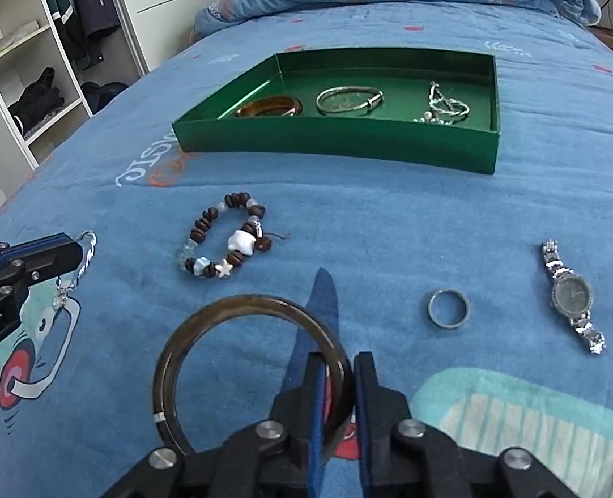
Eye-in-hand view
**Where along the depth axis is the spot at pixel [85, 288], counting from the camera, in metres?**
approx. 0.244 m

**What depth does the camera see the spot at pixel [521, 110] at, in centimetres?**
approx. 27.9 cm

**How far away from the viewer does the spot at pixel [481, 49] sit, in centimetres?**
approx. 45.2 cm

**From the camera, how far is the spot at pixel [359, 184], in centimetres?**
approx. 23.4 cm

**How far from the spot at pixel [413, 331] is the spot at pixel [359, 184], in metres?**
approx. 0.115 m

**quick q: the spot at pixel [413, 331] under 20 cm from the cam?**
yes

